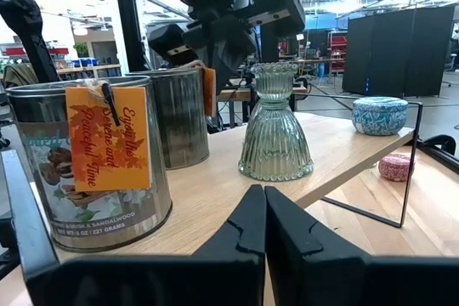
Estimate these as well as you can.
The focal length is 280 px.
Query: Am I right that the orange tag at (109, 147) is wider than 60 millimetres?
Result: No.
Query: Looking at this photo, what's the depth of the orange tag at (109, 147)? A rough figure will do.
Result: 13 centimetres.
